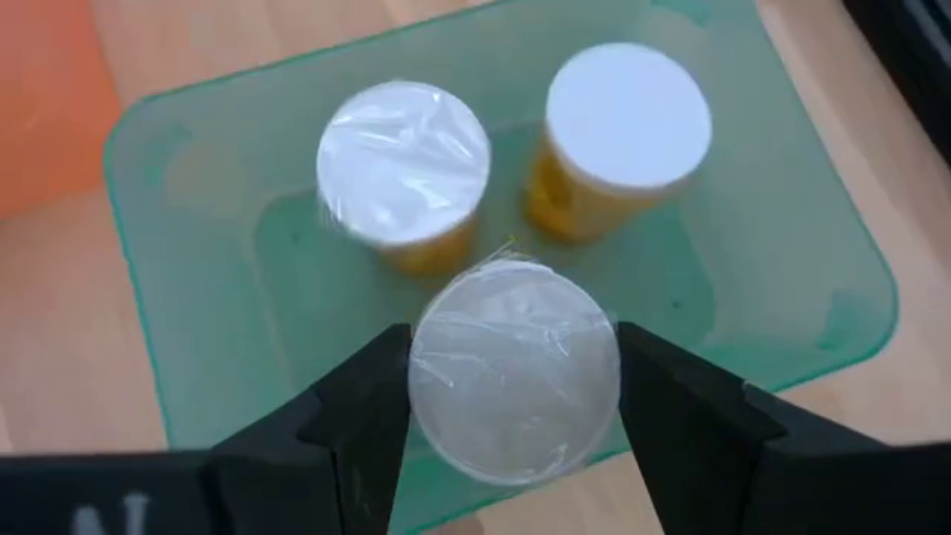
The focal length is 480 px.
How much is the width of the white cap at (404, 141), in cm?
My estimate is 4.4 centimetres.

